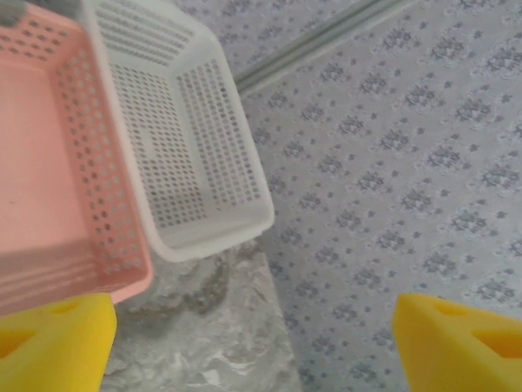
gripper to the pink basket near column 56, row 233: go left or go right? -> left
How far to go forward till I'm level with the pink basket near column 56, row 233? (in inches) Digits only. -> 9.0
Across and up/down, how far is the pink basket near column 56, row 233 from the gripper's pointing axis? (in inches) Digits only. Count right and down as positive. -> (-8.2, 5.1)
